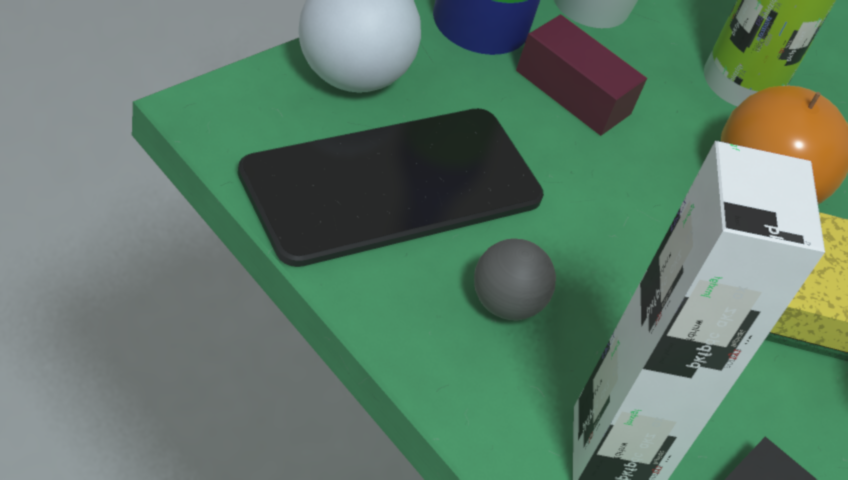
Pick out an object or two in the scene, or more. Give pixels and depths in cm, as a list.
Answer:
- ball (514, 279): 59.7 cm
- block (580, 74): 71.1 cm

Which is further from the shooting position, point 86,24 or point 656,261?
point 86,24

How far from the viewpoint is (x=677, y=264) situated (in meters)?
0.479

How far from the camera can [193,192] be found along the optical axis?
0.660m

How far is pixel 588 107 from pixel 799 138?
0.119 metres

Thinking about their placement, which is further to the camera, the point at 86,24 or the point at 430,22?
the point at 86,24

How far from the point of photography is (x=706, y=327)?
47.4 cm

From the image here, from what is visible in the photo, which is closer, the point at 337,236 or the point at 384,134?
the point at 337,236

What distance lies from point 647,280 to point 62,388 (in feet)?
3.378

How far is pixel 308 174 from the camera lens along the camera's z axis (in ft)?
2.133

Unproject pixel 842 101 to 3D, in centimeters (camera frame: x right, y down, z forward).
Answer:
(26.1, -8.6, 78.9)

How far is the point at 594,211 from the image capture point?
68.5cm

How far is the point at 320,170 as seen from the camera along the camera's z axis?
0.654 meters

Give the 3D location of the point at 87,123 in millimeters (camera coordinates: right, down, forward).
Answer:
(-442, -153, 1665)

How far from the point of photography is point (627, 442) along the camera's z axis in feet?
1.764

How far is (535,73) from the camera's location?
73.5 centimetres

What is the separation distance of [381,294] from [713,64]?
27.8 centimetres
